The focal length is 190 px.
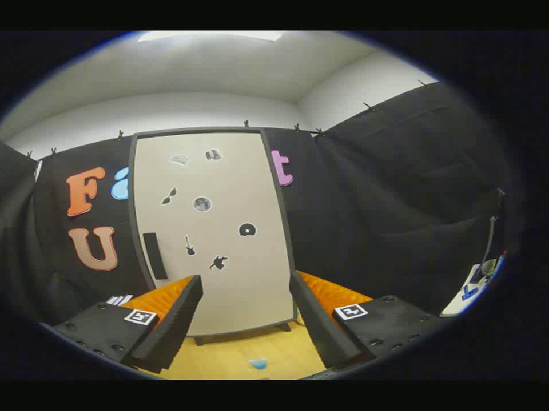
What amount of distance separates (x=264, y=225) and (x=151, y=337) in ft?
1.41

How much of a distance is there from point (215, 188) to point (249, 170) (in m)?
0.11

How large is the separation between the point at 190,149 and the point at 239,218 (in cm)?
24.6

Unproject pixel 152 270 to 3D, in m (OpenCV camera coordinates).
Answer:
(-0.276, 0.175, 0.343)

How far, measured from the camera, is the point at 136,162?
1.200ft

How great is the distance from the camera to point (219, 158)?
1.511ft

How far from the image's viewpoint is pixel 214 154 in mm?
457

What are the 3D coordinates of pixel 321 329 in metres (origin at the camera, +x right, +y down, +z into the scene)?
(0.029, 0.073, 0.076)

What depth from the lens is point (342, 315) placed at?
0.08 metres

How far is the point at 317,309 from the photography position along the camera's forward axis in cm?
9.2

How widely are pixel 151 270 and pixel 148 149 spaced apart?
0.35 metres

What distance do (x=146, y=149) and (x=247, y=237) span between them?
14.85 inches

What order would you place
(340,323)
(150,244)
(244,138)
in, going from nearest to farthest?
(340,323), (150,244), (244,138)

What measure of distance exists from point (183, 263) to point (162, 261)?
0.05 m

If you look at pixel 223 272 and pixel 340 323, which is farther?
pixel 223 272

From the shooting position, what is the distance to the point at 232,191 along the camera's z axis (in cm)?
45.9

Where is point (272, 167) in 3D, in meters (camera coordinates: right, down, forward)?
(-0.003, -0.121, 0.514)

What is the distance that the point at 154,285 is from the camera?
34.2 centimetres

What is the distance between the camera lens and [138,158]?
0.37 m

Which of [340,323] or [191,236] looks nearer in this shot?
[340,323]

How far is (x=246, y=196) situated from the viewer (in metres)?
0.47

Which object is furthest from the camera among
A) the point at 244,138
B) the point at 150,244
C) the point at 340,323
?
the point at 244,138
